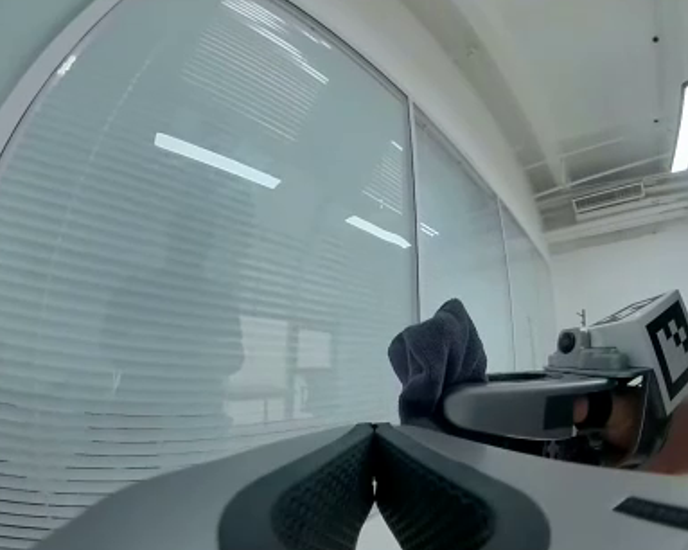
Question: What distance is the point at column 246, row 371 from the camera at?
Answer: It's roughly 50.2 centimeters from the lens.

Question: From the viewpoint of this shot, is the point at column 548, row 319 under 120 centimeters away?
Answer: No

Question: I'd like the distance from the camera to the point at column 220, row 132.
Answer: Roughly 55.2 centimeters from the viewpoint.

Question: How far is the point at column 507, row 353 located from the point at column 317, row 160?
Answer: Approximately 140.0 centimeters.

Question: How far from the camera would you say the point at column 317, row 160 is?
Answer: Looks like 72.0 centimeters.

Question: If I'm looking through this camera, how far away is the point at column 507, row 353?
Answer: Maybe 133.7 centimeters.

